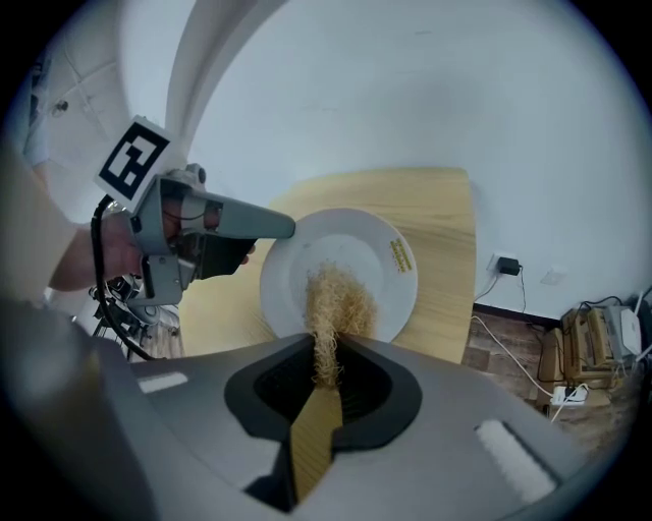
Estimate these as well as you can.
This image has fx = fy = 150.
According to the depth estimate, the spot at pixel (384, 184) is 0.311 m from the camera.
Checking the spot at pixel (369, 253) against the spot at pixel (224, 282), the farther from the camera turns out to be the spot at pixel (224, 282).
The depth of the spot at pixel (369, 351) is 0.074 m.
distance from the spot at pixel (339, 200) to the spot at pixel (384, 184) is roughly 0.107 m
